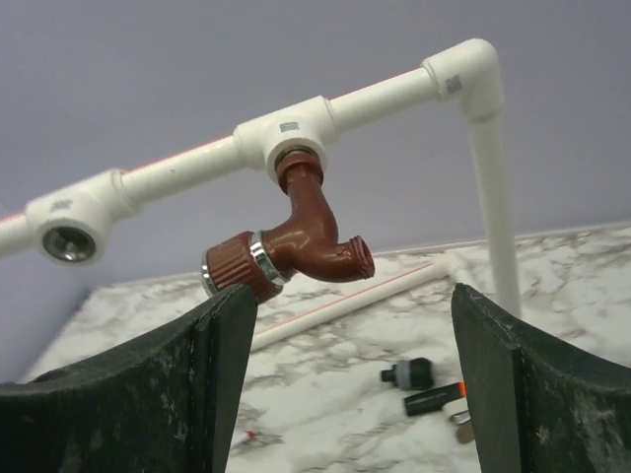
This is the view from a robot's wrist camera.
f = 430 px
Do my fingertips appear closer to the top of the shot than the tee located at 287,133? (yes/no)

No

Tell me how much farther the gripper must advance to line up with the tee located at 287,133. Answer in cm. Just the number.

13.0

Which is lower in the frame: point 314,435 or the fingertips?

Point 314,435

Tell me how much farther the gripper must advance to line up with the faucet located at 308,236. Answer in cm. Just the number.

5.0

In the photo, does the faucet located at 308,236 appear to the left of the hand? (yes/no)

Yes

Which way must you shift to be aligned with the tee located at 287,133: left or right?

left

